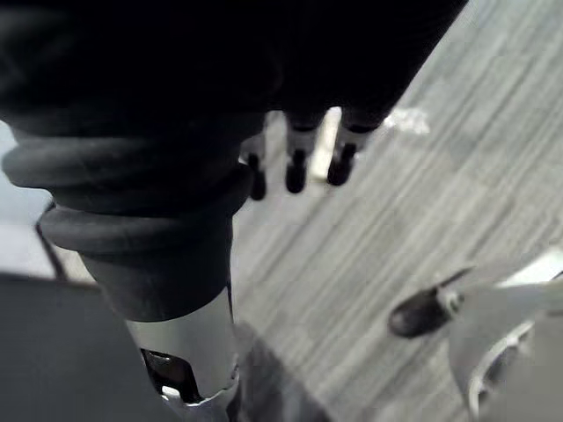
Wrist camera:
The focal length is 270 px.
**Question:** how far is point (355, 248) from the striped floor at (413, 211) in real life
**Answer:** 5.6 inches.

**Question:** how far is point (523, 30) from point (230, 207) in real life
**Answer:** 31.5 inches.

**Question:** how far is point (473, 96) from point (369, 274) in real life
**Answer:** 16.9 inches.

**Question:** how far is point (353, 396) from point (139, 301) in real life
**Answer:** 22.2 inches.

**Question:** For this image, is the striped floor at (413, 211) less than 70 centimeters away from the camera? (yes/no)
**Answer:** Yes.

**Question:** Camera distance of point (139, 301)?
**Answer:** 4.0 inches.

